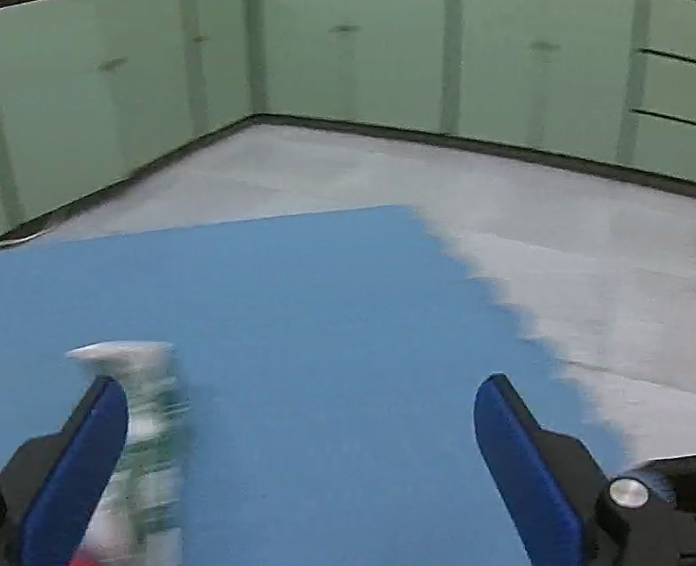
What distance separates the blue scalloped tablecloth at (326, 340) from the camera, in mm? 329 millimeters
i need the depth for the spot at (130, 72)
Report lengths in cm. 172.0 centimeters
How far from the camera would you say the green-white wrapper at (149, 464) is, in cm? 23.3 centimeters
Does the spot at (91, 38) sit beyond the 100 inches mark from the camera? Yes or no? no
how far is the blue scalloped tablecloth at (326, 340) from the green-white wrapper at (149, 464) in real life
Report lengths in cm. 13.5 centimeters
